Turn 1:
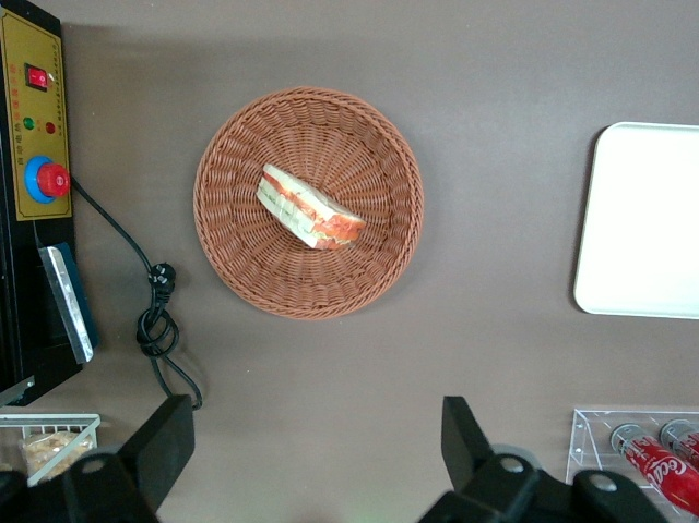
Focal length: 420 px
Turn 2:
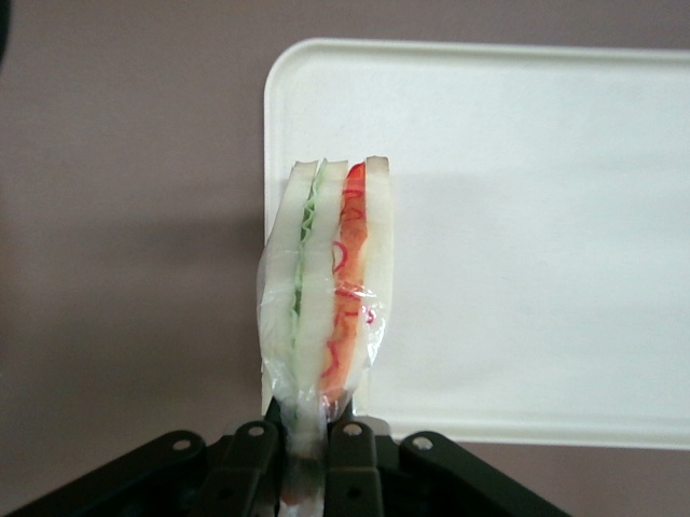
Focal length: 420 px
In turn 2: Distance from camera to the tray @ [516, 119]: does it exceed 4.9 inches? Yes.
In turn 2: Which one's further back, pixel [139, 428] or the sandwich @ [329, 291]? Pixel [139, 428].
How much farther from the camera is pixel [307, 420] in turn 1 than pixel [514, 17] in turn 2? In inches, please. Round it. 15 inches.
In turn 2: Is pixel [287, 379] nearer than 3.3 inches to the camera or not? No.
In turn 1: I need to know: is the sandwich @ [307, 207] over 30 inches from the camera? No.
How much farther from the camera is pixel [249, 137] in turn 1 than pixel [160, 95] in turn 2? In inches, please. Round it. 11 inches.
